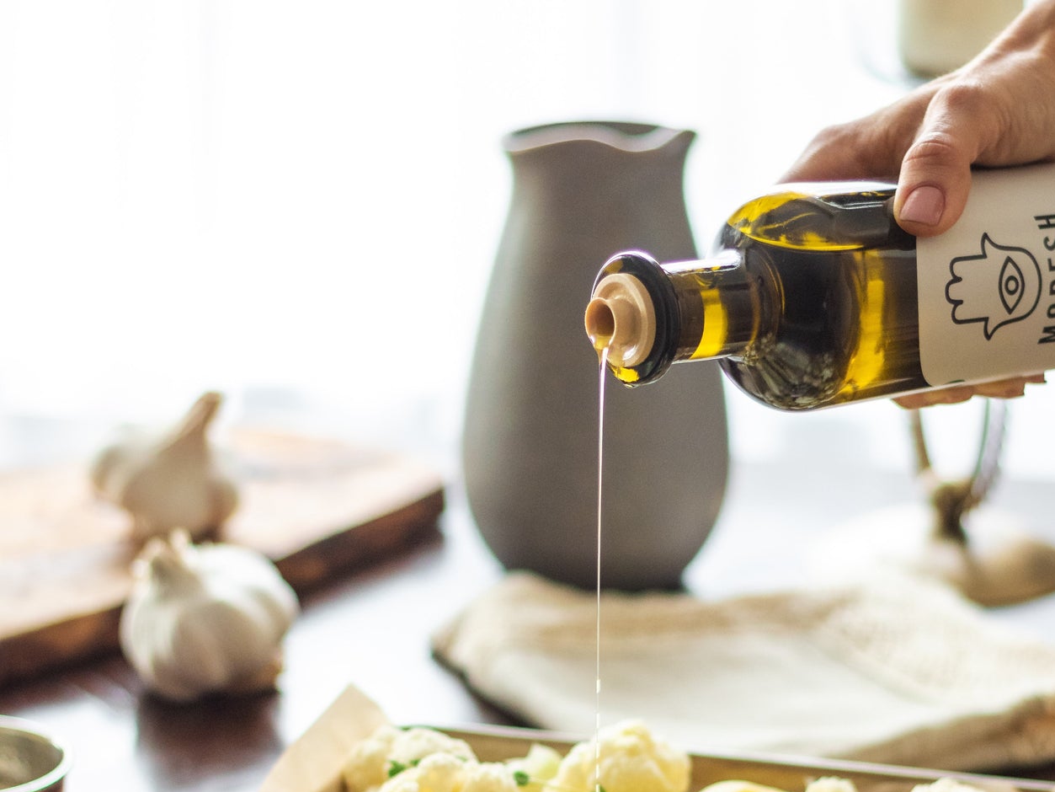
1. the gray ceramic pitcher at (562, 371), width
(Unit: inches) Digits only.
4.2
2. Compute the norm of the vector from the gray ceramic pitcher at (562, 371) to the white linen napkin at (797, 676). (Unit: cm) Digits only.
16.6
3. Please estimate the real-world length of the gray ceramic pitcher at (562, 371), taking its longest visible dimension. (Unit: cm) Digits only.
20.1
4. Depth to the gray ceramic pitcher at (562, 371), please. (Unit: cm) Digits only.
96.7
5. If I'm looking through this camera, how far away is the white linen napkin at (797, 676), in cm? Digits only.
96.1
